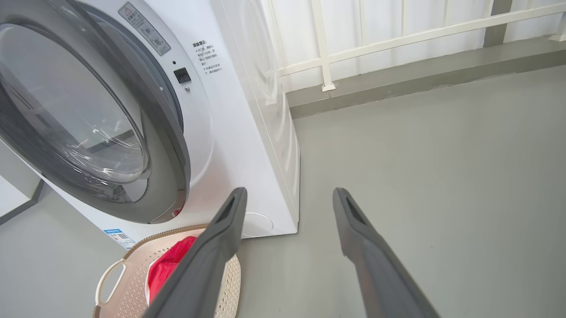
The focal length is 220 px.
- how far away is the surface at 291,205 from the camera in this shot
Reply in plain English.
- The distance between the lens and the surface at 291,205 is 57.9 centimeters.
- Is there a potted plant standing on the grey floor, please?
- No, there isn't.
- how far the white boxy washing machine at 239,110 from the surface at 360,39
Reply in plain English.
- Going straight from the white boxy washing machine at 239,110 to the surface at 360,39 covers 104.2 centimeters.
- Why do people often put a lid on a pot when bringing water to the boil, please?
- A lid keeps the heat in, so the water boils sooner.
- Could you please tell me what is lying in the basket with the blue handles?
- Something red; the handles are actually pale.
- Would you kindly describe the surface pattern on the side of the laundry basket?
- It is dotted with many small holes.
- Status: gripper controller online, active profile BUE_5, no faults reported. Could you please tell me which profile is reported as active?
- BUE_5
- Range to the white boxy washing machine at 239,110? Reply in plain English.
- Relative to the camera, the white boxy washing machine at 239,110 sits at a depth of 38.9 centimeters.
